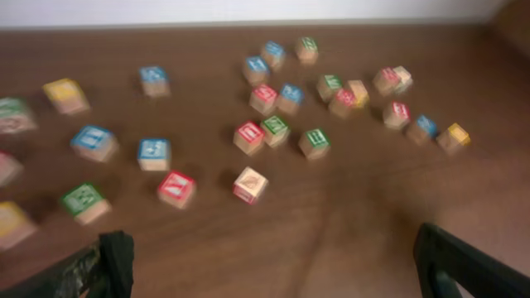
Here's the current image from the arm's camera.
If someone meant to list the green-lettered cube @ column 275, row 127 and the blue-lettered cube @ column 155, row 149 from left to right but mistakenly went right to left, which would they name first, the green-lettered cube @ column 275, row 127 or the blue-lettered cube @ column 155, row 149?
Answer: the green-lettered cube
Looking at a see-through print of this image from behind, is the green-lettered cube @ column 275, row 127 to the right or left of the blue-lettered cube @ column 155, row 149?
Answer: left
